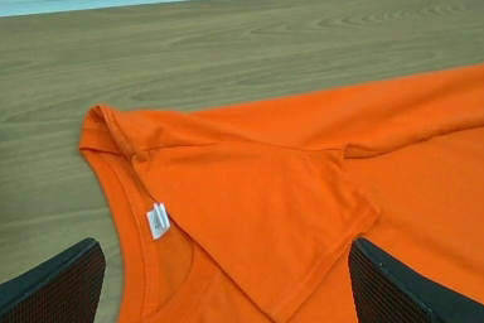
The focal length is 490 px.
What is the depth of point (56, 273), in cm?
11.5
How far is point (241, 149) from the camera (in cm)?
47.7
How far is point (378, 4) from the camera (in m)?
0.668
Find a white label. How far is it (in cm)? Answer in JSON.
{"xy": [158, 220], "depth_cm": 42.2}
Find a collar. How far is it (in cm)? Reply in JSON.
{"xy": [140, 258], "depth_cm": 40.6}
